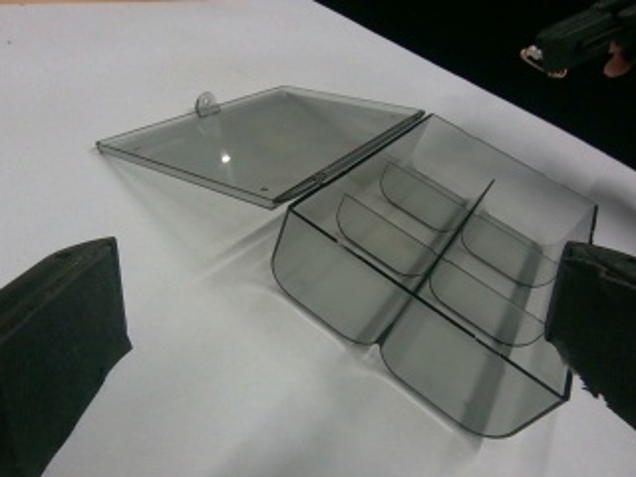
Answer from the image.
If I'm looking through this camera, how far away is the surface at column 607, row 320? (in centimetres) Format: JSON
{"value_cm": 7.5}
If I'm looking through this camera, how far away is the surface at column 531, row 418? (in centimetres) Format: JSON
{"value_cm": 15.8}
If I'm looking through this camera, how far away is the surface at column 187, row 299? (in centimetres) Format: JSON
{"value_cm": 18.4}
